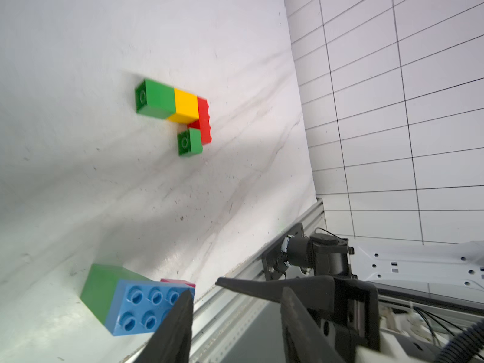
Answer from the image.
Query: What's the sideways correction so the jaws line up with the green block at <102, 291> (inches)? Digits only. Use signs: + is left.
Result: 4.4
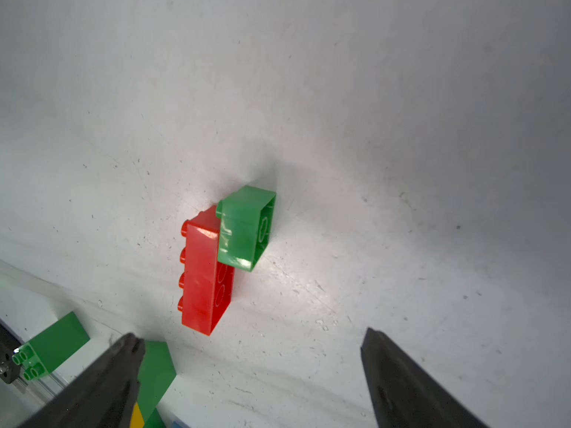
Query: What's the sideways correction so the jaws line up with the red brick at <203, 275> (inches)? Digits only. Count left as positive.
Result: 1.1
